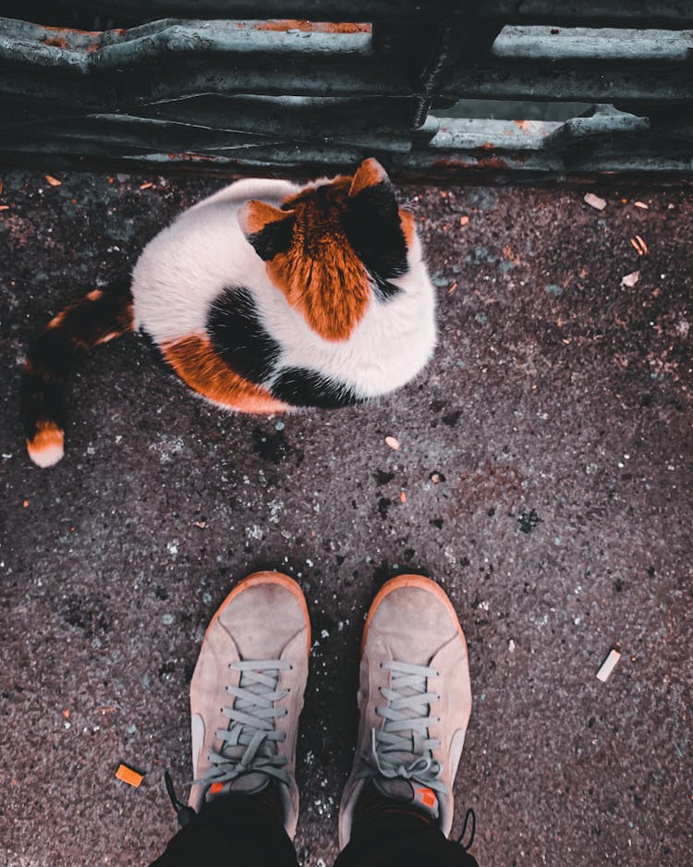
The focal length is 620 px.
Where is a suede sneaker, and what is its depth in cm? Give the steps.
Position in the image: (409, 702)
Opposite edges: (402, 800), (419, 575)
Size in the image = √((419 - 402)² + (800 - 575)²) = 226 px
Actual size ≈ 23.2 cm
Distance from the camera = focal length × actual size / size in the image = 620 × 23.2 / 226 = 63.6 cm
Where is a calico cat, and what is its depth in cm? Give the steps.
Position in the image: (260, 303)
Opposite edges: (24, 367), (420, 259)
Size in the image = √((420 - 24)² + (367 - 259)²) = 410 px
Actual size ≈ 34.1 cm
Distance from the camera = focal length × actual size / size in the image = 620 × 34.1 / 410 = 51.6 cm
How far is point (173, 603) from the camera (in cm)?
63.7
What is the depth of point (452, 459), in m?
0.641
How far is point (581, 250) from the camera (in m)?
0.635
